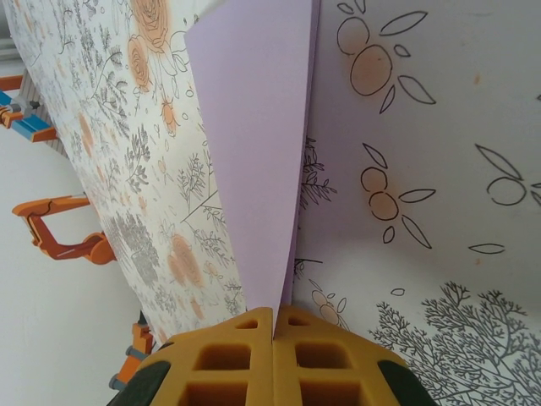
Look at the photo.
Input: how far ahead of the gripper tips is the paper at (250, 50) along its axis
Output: 56 mm.
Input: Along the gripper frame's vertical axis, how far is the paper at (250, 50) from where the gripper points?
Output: Up by 68 mm.
